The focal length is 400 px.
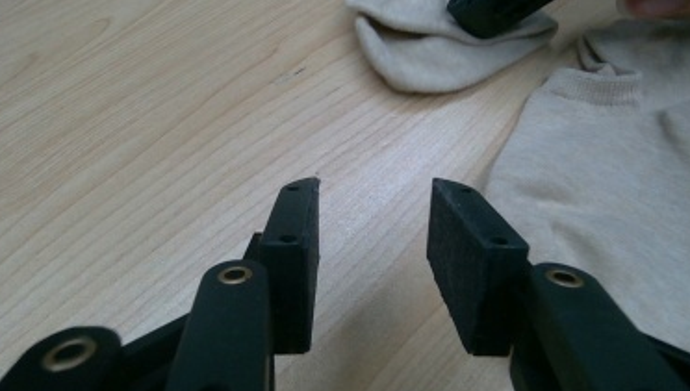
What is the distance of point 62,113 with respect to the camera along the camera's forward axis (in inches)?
7.33

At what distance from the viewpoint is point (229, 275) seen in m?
0.071

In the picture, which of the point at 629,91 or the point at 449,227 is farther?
the point at 629,91

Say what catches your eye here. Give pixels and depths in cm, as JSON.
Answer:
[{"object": "flat sock", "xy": [627, 180], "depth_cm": 15.0}]

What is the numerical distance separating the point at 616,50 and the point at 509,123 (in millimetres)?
64

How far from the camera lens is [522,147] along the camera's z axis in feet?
0.526

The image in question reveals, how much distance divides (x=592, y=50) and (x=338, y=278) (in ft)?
0.523

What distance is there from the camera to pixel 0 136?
18.1 centimetres

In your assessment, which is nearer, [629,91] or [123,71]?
[629,91]

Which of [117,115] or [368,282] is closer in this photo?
[368,282]

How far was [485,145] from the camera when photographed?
0.167m

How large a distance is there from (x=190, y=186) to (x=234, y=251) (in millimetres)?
37

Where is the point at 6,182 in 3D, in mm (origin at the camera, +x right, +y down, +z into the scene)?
(-144, -6, 167)

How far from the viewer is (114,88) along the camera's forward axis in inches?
7.63

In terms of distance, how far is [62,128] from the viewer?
0.181m

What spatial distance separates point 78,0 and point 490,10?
234mm

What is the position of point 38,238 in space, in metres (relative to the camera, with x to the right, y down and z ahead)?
(-0.119, 0.017, 0.153)

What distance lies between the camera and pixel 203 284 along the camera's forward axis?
0.068 meters
